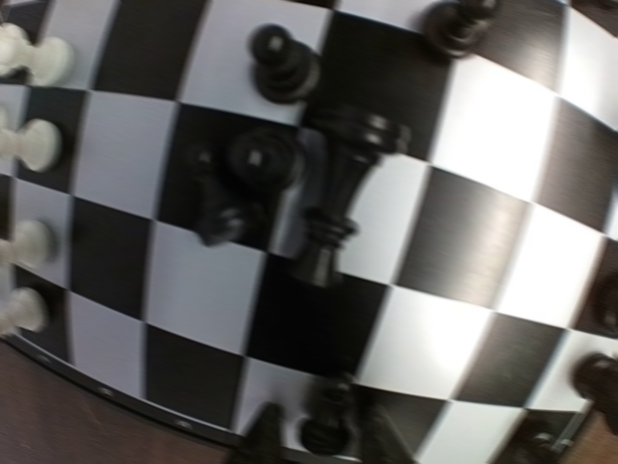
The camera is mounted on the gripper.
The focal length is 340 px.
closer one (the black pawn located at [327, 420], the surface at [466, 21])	the surface at [466, 21]
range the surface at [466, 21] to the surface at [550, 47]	4 cm
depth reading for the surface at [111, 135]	8 cm
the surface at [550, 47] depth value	7 cm
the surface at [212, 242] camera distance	7 cm
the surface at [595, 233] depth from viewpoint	8 cm
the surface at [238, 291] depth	9 cm
